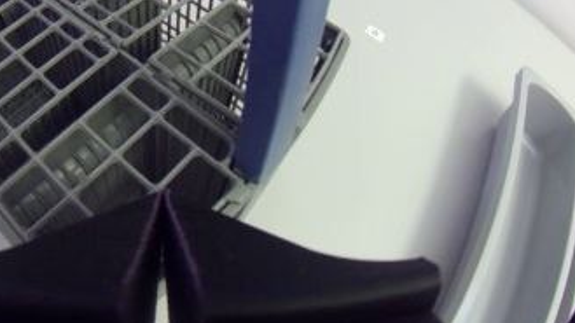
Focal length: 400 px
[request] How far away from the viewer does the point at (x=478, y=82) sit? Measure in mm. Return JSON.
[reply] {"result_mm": 365}
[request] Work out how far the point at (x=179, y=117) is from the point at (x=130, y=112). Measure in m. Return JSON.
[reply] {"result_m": 0.02}
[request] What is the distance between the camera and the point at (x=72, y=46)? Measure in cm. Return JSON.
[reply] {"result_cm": 13}
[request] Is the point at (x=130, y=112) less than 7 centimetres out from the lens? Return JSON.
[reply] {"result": false}
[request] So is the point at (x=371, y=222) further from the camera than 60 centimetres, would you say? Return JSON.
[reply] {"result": false}
